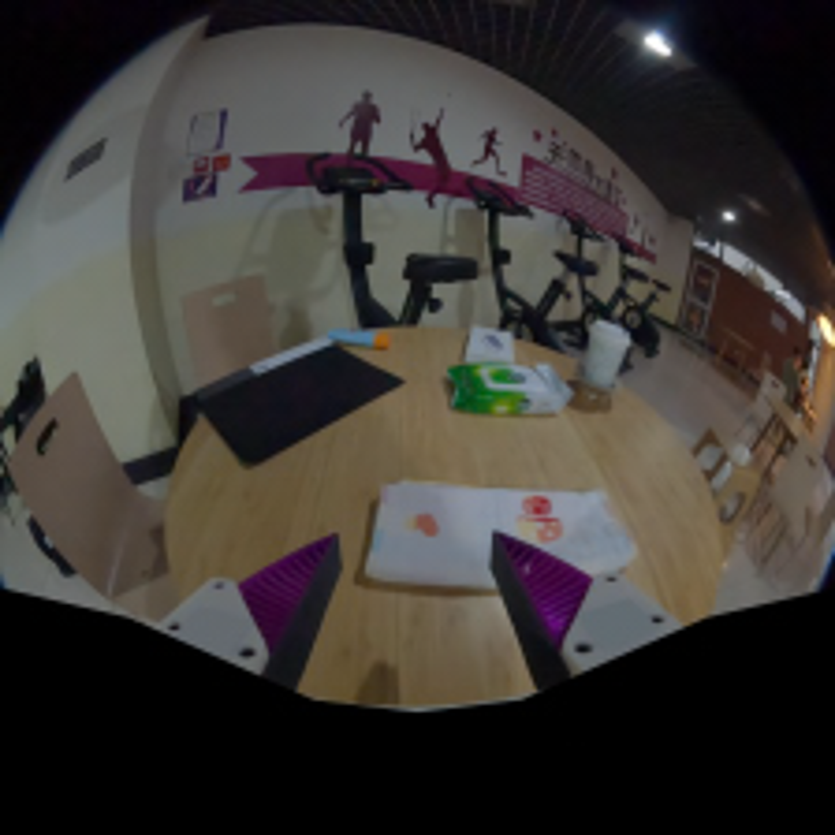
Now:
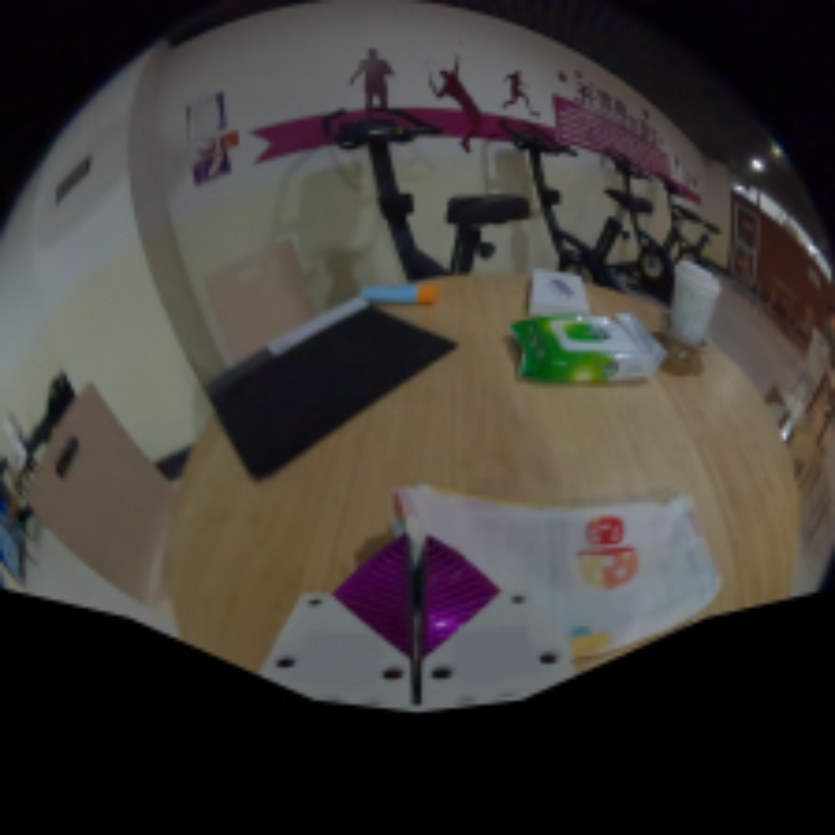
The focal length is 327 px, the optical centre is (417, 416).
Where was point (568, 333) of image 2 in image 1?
[492, 376]
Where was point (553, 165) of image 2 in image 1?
[509, 226]
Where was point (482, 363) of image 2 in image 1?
[423, 396]
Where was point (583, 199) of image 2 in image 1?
[533, 259]
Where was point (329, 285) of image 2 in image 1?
[286, 323]
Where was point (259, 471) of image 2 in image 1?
[248, 460]
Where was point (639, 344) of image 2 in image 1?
[550, 387]
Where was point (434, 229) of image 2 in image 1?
[389, 280]
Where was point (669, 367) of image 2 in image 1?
[577, 405]
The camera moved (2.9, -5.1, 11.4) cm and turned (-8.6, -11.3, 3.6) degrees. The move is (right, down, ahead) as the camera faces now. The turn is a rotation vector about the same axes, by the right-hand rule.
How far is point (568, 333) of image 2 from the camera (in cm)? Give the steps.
Same point in image 1: (492, 376)
Lens distortion: too large to triangulate
Depth ≈ 39.5 cm
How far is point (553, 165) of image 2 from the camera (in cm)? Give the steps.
Same point in image 1: (509, 226)
Lens distortion: too large to triangulate
Depth ≈ 184.9 cm
